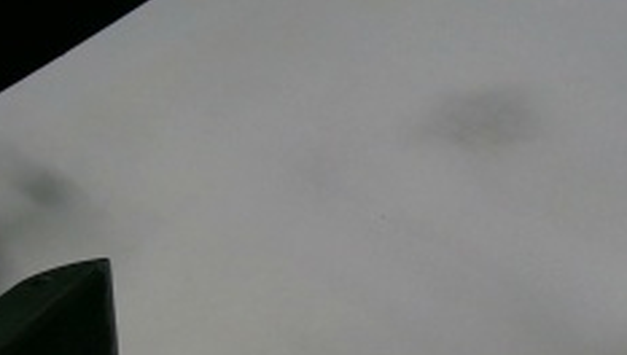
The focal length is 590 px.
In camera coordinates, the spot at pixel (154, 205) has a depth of 35.4 centimetres.
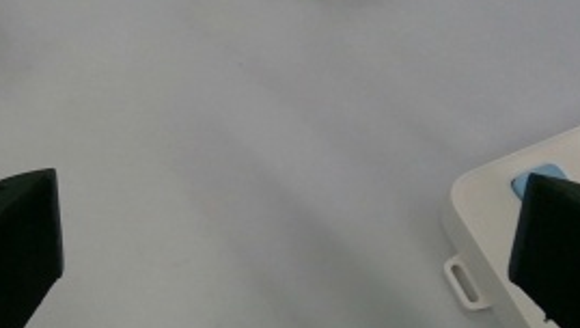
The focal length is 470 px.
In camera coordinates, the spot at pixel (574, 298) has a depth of 8.5 centimetres.
